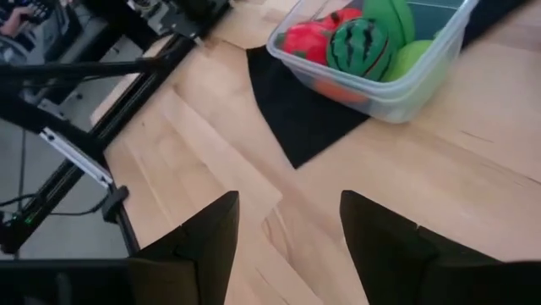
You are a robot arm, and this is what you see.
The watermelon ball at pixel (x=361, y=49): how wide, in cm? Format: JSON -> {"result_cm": 5.6}
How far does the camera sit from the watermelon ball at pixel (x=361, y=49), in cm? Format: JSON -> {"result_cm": 22.5}
